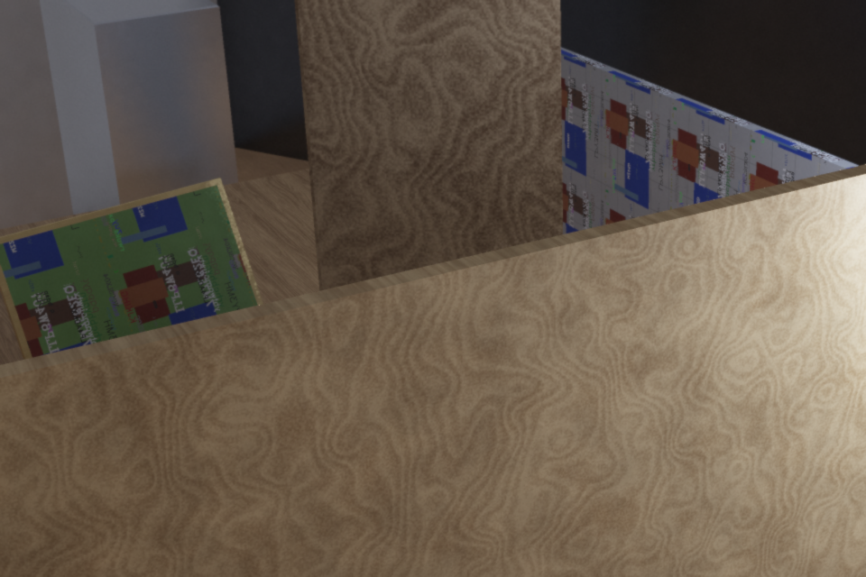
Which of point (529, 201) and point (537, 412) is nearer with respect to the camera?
point (537, 412)

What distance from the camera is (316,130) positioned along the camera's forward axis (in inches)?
55.92

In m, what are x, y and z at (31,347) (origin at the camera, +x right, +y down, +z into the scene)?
(-0.520, 0.076, 1.861)

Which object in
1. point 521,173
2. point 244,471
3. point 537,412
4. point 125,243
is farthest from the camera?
point 125,243

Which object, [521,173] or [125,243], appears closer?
[521,173]

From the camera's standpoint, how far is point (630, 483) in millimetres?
1252

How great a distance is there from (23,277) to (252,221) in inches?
24.66

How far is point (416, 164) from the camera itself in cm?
142.8

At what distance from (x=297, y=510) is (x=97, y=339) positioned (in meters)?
0.88

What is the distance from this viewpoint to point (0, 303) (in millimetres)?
2176

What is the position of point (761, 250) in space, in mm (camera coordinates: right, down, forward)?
(280, -33, 1225)

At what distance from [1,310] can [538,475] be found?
1.21 m

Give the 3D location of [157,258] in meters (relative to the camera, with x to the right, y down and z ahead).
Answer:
(-0.377, -0.041, 1.970)

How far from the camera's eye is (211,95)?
11.561ft

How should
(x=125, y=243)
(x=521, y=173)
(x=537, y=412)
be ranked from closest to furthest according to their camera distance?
(x=537, y=412), (x=521, y=173), (x=125, y=243)

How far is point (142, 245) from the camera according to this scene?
1.96 meters

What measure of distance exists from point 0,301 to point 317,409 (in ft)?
4.07

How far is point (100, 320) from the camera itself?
1.92 m

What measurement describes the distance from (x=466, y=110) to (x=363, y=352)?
396 mm

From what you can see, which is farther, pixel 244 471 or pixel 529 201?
pixel 529 201

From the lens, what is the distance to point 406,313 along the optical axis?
1089 mm

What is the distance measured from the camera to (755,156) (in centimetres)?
194.4

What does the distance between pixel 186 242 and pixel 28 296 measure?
0.23 m
